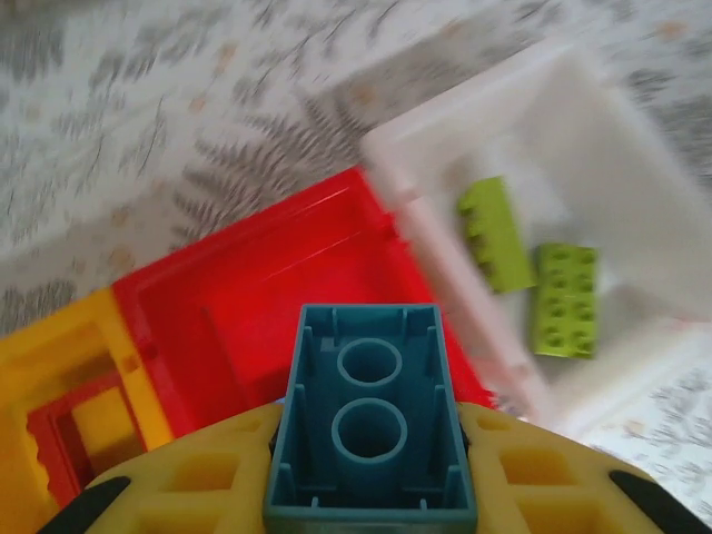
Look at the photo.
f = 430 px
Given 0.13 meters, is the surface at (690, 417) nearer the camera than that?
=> No.
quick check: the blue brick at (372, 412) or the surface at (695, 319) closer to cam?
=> The blue brick at (372, 412).
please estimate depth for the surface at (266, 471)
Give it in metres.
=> 0.071 meters.
